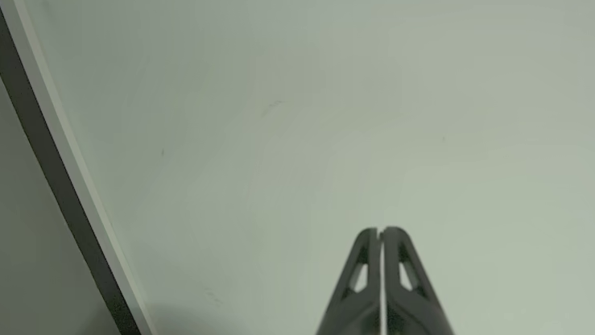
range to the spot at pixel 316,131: 57.1 cm
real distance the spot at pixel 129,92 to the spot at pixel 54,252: 30.1 cm
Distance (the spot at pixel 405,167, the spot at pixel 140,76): 38.6 cm
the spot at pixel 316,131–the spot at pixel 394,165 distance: 12.5 cm
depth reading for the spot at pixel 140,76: 58.4 cm
